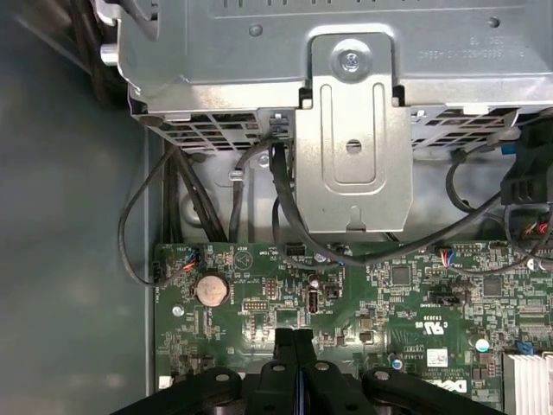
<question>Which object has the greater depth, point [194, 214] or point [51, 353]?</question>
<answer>Point [194, 214].</answer>
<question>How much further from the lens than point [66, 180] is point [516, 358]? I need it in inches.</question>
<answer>Approx. 2.6 inches.</answer>
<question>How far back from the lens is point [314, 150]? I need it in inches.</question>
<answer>Approx. 5.7 inches.</answer>
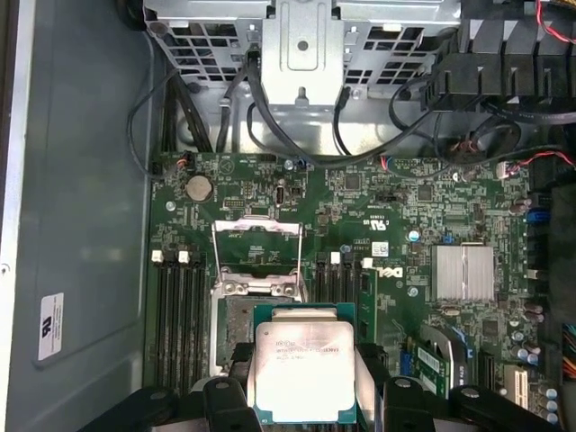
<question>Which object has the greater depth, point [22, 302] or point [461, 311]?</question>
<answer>Point [461, 311].</answer>
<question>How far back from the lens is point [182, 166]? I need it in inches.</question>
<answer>Approx. 11.4 inches.</answer>
